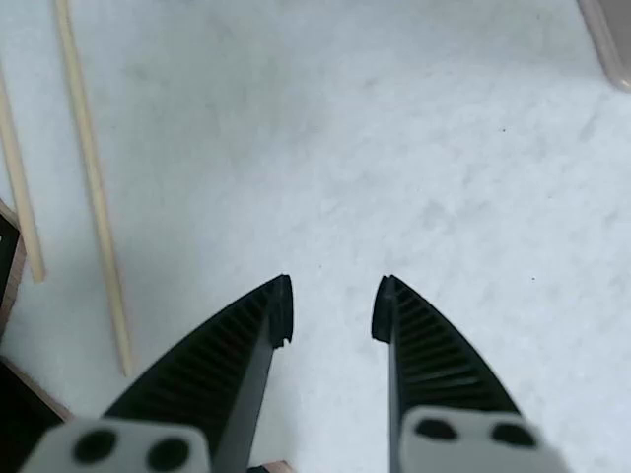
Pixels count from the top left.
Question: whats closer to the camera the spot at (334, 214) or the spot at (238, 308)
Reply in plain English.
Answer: The spot at (238, 308), I think.

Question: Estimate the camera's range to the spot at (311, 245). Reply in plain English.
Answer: I'd estimate 0.224 m.

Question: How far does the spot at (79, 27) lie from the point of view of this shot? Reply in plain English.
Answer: Roughly 0.216 m from the viewpoint.

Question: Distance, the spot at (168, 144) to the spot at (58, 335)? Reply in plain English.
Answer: Roughly 0.107 m.

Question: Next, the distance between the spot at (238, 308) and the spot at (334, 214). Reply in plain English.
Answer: Roughly 0.113 m in a straight line.

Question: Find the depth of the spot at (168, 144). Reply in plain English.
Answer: The spot at (168, 144) sits about 0.219 m away.

